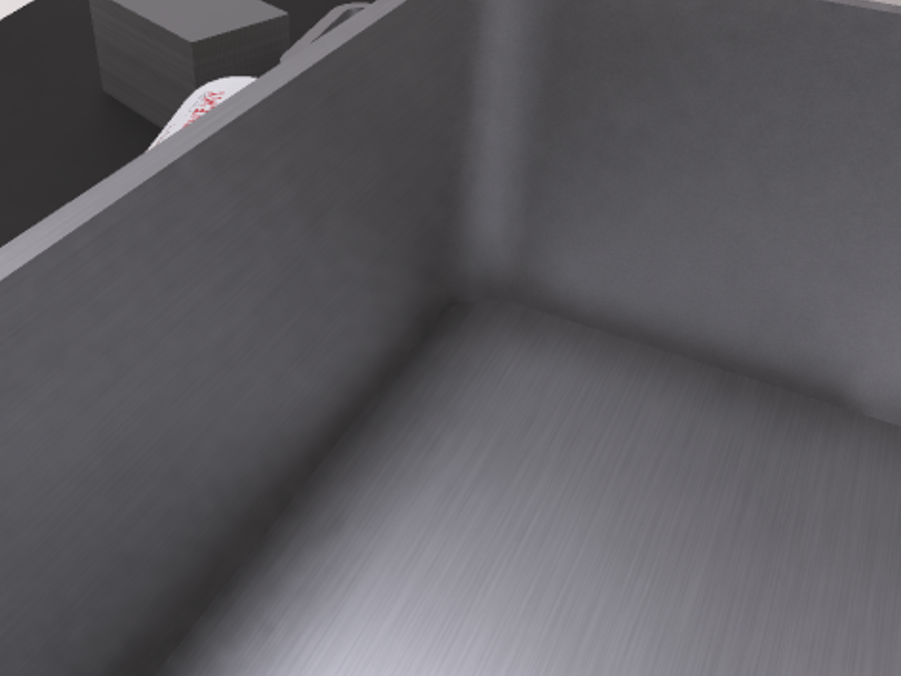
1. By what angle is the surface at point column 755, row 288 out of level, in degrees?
90 degrees
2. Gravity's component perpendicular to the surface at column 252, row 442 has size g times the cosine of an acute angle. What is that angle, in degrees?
90 degrees
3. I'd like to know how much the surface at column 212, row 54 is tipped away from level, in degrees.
90 degrees
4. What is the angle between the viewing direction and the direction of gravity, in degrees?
51 degrees
